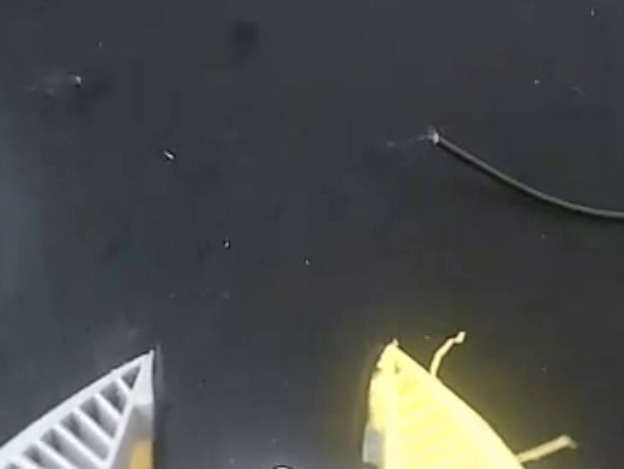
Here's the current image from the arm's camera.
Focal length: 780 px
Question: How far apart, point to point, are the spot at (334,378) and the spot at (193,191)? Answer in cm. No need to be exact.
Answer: 9 centimeters

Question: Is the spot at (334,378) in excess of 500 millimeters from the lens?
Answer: nope

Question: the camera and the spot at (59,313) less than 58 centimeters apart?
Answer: yep

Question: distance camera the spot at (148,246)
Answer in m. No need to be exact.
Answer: 0.27 meters or so.

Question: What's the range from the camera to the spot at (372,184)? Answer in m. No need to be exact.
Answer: It's 0.29 meters away.

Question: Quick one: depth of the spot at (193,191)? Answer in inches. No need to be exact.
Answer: I'd say 11 inches.

